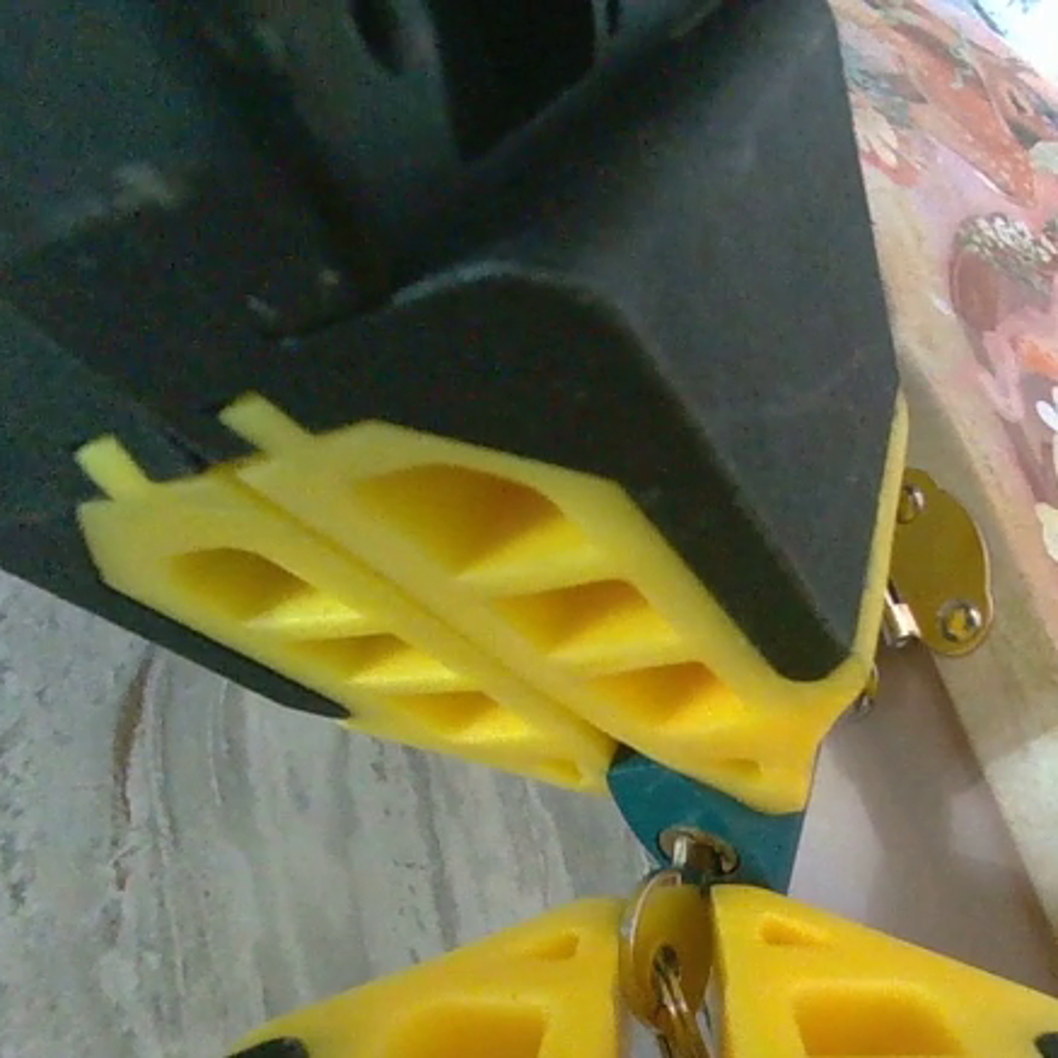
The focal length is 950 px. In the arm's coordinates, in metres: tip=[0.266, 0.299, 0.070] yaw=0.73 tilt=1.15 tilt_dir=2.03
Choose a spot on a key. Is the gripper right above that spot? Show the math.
Key: at (670, 996)
Where the gripper would land: (670, 938)
Gap right in the picture ≈ -0.004 m
Gap up in the picture ≈ -0.007 m
Picture right, in the arm's axes = (cos(yaw), sin(yaw)) = (cos(0.73), sin(0.73)) = (0.745, 0.667)
Picture up, in the arm's axes = (-sin(yaw), cos(yaw)) = (-0.667, 0.745)
Move = gap right · picture right + gap up · picture up = -0.004 · (0.745, 0.667) + (-0.007) · (-0.667, 0.745) = (0.002, -0.008) m
Goal = tip + move = (0.266, 0.299) + (0.002, -0.008) = (0.268, 0.291) m
Length of the move = √(0.002² + (-0.008)²) = 0.008 m
Lined up (within 0.02 m)? 0.008 < 0.02, so yes
